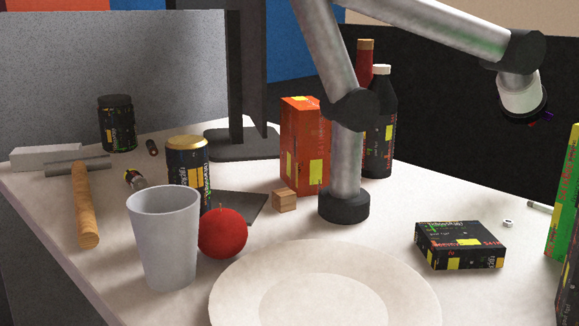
What's the depth of the monitor at x=245, y=88 in this frame?
A: 19.3 inches
B: 34.8 inches
C: 113.7 inches
D: 62.9 inches
B: 34.8 inches

What's the depth of the box at x=459, y=245 in this frame?
A: 10.1 inches
B: 44.4 inches
C: 93.3 inches
D: 21.2 inches
D: 21.2 inches

What's the depth of the jar at x=117, y=123 in this frame?
A: 24.3 inches
B: 35.6 inches
B: 35.6 inches

What's the depth of the point at x=88, y=277 in this frame?
A: 11.1 inches
B: 20.4 inches
C: 37.7 inches
D: 6.0 inches
B: 20.4 inches

What's the depth of the point at x=221, y=232 in this frame?
A: 6.1 inches
B: 20.7 inches
C: 38.0 inches
D: 11.3 inches
B: 20.7 inches

